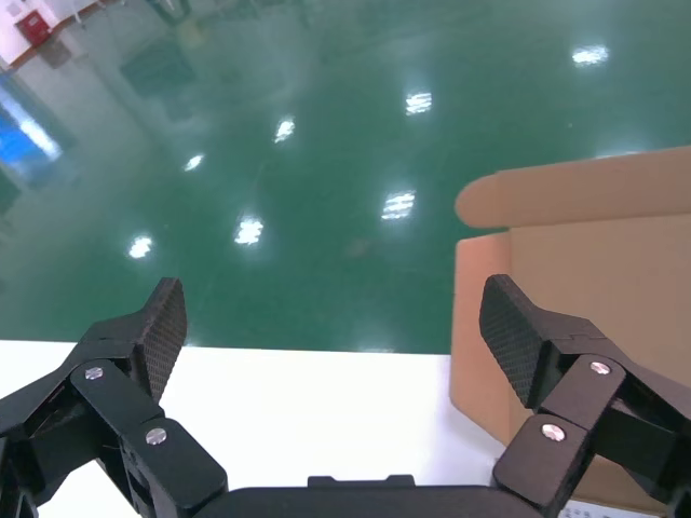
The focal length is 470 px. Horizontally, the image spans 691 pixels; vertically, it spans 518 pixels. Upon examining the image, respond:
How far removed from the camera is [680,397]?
0.10 metres

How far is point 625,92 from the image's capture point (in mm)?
1519

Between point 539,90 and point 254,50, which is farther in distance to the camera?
point 254,50

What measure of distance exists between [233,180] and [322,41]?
1.00 m

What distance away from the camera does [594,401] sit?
91 mm

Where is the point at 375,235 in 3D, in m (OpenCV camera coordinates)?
(0.093, -0.075, 1.549)

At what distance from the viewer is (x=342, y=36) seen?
2.47 meters

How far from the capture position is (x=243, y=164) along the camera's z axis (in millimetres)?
2110

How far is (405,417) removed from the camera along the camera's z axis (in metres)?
0.44

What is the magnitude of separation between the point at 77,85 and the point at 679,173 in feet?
15.05

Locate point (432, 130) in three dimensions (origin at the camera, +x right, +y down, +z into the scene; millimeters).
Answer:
(313, -471, 1753)

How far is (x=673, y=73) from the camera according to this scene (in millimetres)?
1497

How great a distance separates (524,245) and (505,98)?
148.1cm

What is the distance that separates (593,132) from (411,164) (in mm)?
555

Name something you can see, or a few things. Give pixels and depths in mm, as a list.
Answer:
- lid (635,281): 359 mm

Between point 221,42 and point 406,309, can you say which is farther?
point 221,42

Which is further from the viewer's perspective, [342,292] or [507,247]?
[342,292]

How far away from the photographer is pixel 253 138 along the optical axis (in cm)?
220.3
